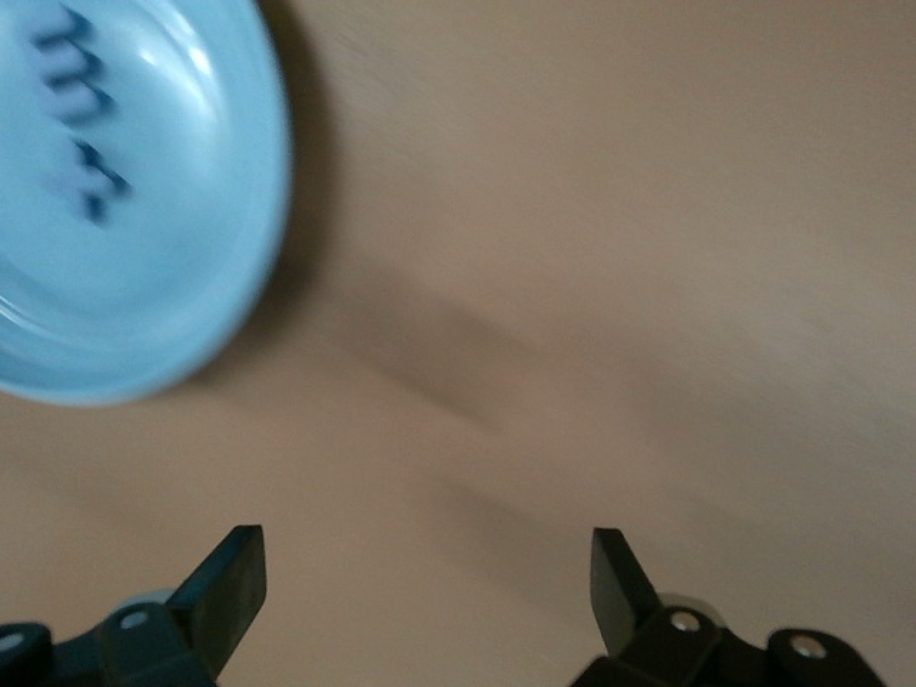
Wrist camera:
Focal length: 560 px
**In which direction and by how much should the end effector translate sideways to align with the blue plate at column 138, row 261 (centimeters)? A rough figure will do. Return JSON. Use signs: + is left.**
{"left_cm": 12}

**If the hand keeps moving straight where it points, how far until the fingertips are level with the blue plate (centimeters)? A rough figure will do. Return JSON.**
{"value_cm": 7}

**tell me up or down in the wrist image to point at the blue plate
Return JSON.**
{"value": "up"}

